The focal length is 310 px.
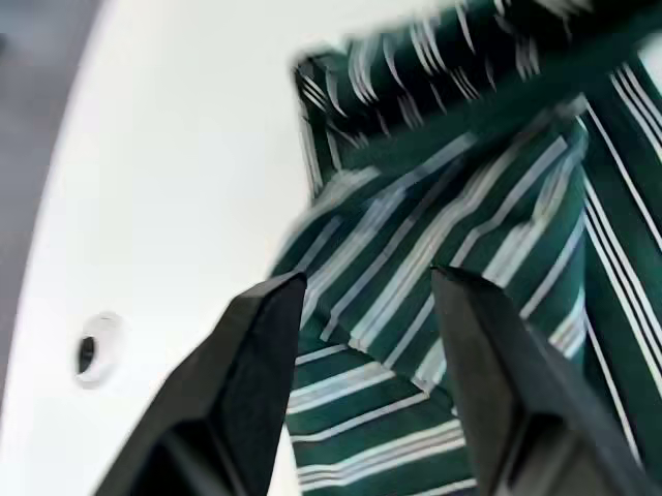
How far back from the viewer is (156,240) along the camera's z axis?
0.949 ft

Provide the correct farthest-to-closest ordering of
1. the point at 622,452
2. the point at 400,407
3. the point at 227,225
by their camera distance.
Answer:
the point at 227,225 → the point at 400,407 → the point at 622,452

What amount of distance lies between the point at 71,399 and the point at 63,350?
0.172 ft

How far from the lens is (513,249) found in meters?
0.144

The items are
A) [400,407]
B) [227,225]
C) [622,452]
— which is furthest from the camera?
[227,225]

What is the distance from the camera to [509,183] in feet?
0.504

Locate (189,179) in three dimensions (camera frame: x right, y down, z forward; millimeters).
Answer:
(-143, -79, 290)

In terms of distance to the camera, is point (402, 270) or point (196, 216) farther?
point (196, 216)

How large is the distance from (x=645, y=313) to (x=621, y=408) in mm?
41

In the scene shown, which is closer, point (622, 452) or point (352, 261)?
point (622, 452)

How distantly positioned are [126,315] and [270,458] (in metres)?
0.272

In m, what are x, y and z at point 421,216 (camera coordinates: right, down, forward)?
(0.043, -0.027, 0.174)

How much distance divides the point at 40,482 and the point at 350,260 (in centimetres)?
33.9

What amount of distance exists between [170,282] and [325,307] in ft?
0.526

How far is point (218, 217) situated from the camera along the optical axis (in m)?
0.260

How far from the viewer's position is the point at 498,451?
5.9 cm

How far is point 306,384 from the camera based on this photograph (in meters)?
0.179

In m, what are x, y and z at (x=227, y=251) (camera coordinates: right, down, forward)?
(-0.092, -0.010, 0.244)

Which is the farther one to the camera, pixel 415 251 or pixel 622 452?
pixel 415 251

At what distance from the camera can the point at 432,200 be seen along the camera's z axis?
172 mm

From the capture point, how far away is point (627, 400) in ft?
0.425

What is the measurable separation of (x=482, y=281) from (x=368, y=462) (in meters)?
0.126

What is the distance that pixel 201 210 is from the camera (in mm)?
272
